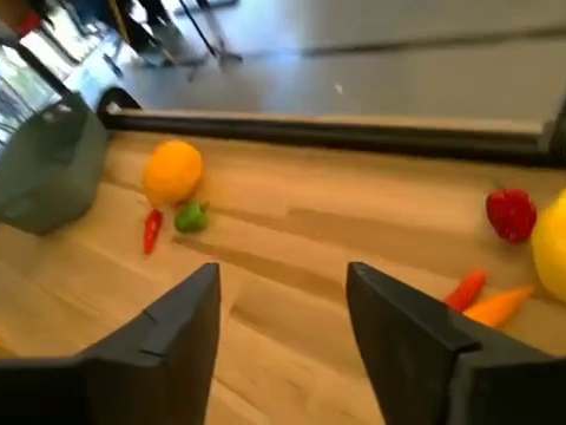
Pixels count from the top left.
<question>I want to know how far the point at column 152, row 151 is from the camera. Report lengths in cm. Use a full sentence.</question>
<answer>The point at column 152, row 151 sits 51.5 cm from the camera.</answer>
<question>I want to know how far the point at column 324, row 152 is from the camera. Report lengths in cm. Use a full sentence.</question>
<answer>The point at column 324, row 152 sits 38.1 cm from the camera.</answer>
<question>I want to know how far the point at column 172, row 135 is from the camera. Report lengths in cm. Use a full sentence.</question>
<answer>The point at column 172, row 135 sits 51.7 cm from the camera.</answer>
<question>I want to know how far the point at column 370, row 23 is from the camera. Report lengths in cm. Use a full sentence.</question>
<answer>The point at column 370, row 23 sits 206.7 cm from the camera.</answer>
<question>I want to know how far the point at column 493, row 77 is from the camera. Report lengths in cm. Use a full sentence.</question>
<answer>The point at column 493, row 77 sits 152.7 cm from the camera.</answer>
